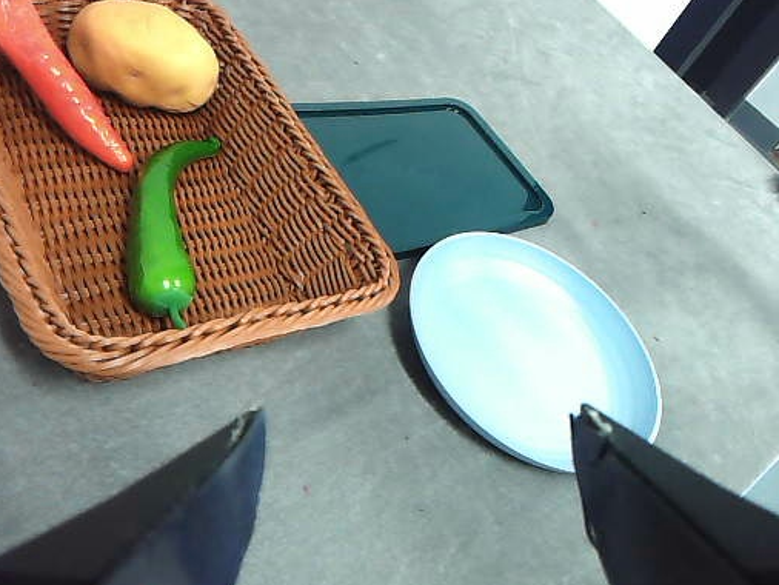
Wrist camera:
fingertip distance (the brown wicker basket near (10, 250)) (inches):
10.1
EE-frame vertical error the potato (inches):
up: 2.2
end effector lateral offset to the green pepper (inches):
left: 5.5
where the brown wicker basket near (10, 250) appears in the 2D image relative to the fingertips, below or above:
above
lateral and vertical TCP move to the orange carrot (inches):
left: 8.4; up: 2.3
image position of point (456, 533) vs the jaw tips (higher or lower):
lower
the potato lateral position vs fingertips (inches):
left: 6.7
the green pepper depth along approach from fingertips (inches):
10.0
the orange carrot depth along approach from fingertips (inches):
12.2
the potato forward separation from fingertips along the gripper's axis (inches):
13.8
